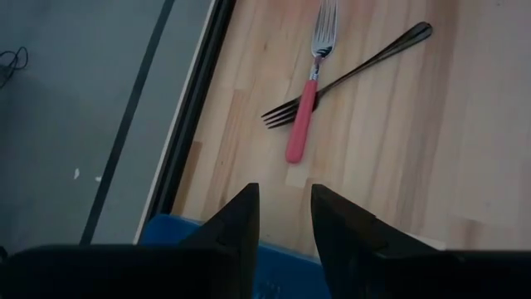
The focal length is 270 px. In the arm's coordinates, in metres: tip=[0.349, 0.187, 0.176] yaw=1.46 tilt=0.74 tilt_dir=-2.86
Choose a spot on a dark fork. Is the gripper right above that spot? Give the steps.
Dark fork: pixel (279, 116)
Where the gripper would land: (337, 224)
Error right in the picture ≈ -0.055 m
Error up in the picture ≈ 0.123 m
Picture right, in the arm's axes = (cos(yaw), sin(yaw)) = (cos(1.46), sin(1.46)) = (0.111, 0.994)
Picture up, in the arm's axes = (-sin(yaw), cos(yaw)) = (-0.994, 0.111)
Move = error right * picture right + error up * picture up = -0.055 * (0.111, 0.994) + 0.123 * (-0.994, 0.111) = (-0.128, -0.041) m
New position = tip + move = (0.349, 0.187) + (-0.128, -0.041) = (0.221, 0.146) m
Length of the move = sqrt((-0.128)^2 + (-0.041)^2) = 0.134 m
Lined up (within 0.02 m)? 0.134 >= 0.02, so no
